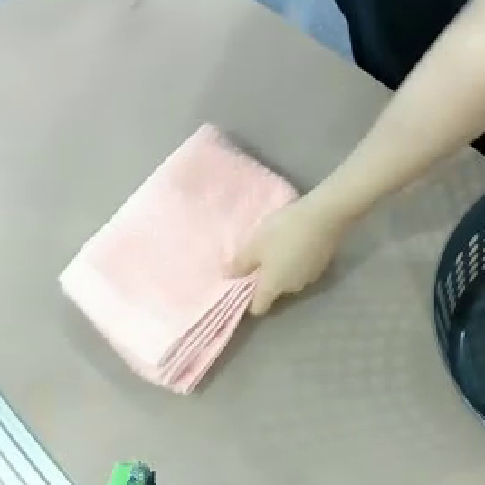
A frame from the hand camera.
Measured across, the pink towel comes to 25.6 cm.
